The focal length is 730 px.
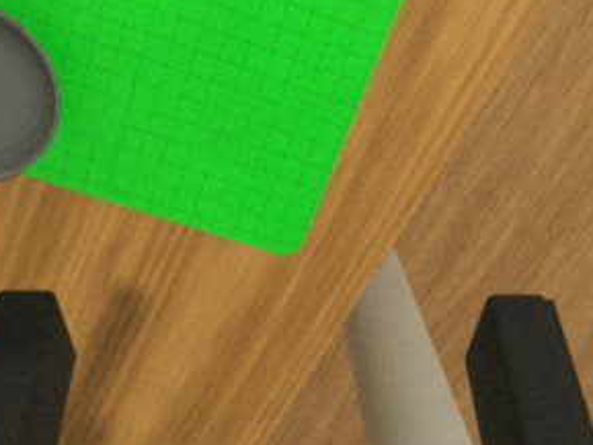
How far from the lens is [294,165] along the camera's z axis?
17.16 inches

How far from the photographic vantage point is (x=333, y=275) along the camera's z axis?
1.534 ft

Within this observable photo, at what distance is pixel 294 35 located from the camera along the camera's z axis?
0.407 meters

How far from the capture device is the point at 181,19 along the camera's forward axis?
1.314ft

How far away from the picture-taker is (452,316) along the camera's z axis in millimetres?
1272

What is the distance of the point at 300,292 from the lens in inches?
18.54

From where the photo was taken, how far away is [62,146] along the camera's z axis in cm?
42.4

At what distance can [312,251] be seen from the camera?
1.509 ft

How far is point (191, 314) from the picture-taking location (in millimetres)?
474
